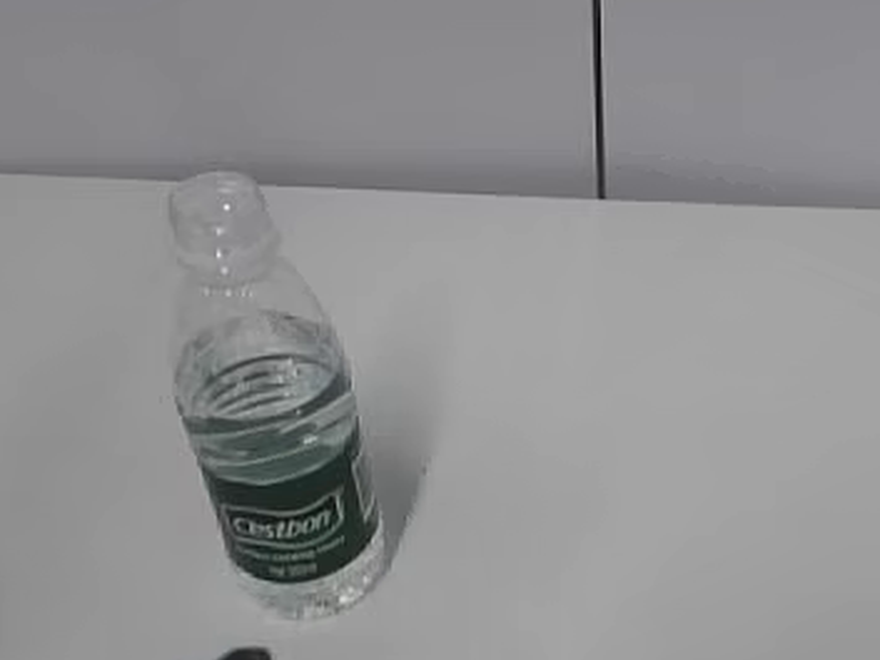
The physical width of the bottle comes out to 5.8 centimetres.
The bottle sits 41.4 centimetres from the camera.
